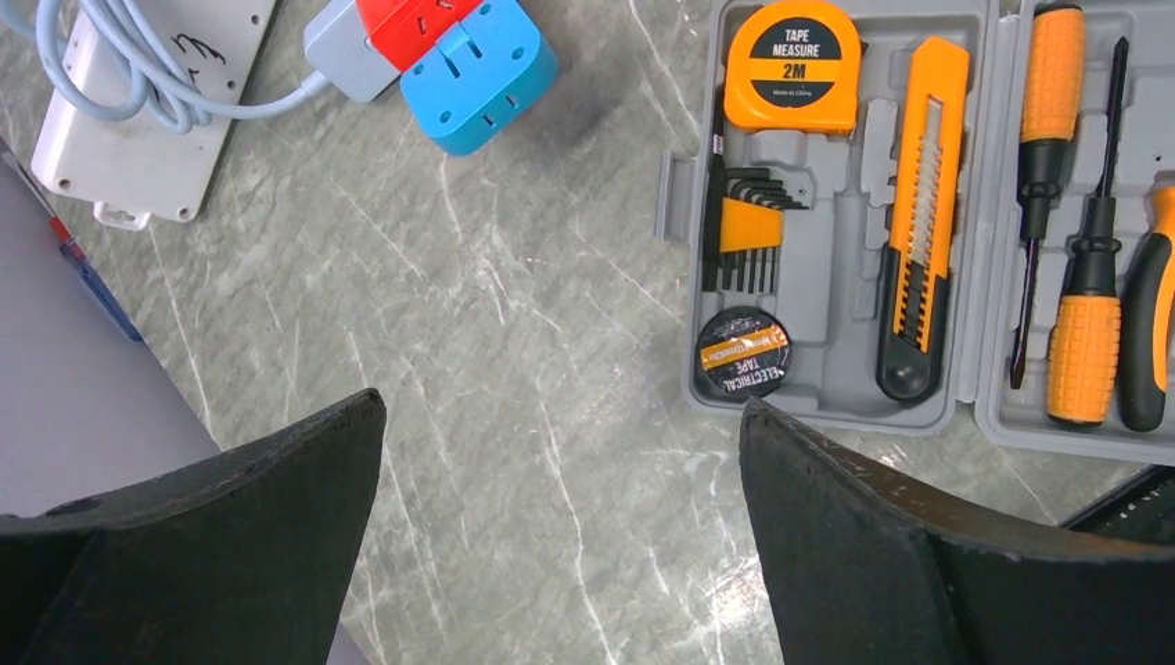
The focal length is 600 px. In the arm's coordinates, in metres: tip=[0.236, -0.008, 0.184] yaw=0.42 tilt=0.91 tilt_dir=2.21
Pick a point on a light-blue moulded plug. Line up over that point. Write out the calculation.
Light-blue moulded plug: pixel (487, 69)
Spot straight below the gripper: (667, 366)
Gap right in the image ~ -0.064 m
Gap up in the image ~ 0.128 m
Image right, in the arm's axes = (cos(yaw), sin(yaw)) = (cos(0.42), sin(0.42)) = (0.913, 0.408)
Image up, in the arm's axes = (-sin(yaw), cos(yaw)) = (-0.408, 0.913)
Move = gap right * image right + gap up * image up = -0.064 * (0.913, 0.408) + 0.128 * (-0.408, 0.913) = (-0.111, 0.091) m
Goal = tip + move = (0.236, -0.008) + (-0.111, 0.091) = (0.125, 0.083) m
Distance to move = sqrt((-0.111)**2 + 0.091**2) = 0.144 m
Lined up already (within 0.02 m)? 0.144 >= 0.02, so no
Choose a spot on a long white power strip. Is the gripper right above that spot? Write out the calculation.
Long white power strip: pixel (132, 166)
Spot straight below the gripper: (667, 366)
Gap right in the image ~ -0.302 m
Gap up in the image ~ 0.112 m
Image right, in the arm's axes = (cos(yaw), sin(yaw)) = (cos(0.42), sin(0.42)) = (0.913, 0.408)
Image up, in the arm's axes = (-sin(yaw), cos(yaw)) = (-0.408, 0.913)
Move = gap right * image right + gap up * image up = -0.302 * (0.913, 0.408) + 0.112 * (-0.408, 0.913) = (-0.321, -0.021) m
Goal = tip + move = (0.236, -0.008) + (-0.321, -0.021) = (-0.085, -0.029) m
Distance to move = sqrt((-0.321)**2 + (-0.021)**2) = 0.322 m
Lined up (within 0.02 m)? 0.322 >= 0.02, so no
